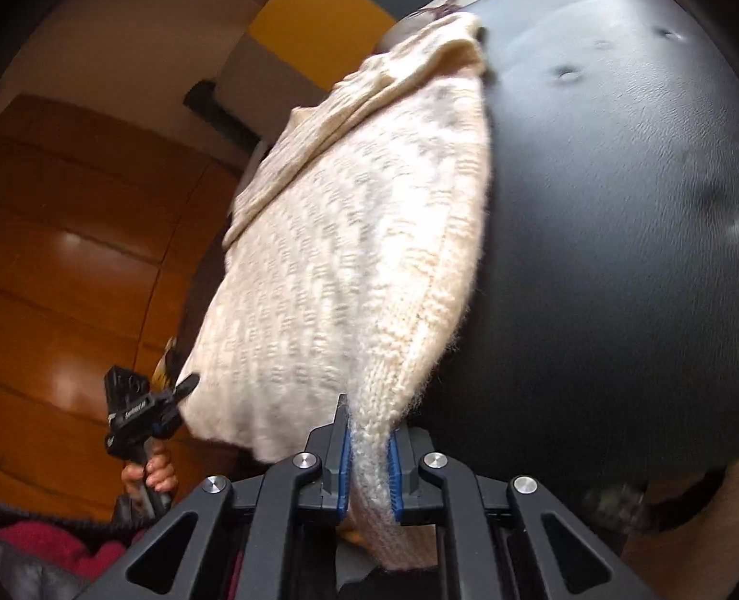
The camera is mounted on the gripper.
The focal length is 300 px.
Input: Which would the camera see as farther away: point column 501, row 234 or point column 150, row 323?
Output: point column 150, row 323
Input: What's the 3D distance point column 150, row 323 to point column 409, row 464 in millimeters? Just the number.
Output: 1325
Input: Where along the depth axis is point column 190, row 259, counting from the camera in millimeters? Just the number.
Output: 1212
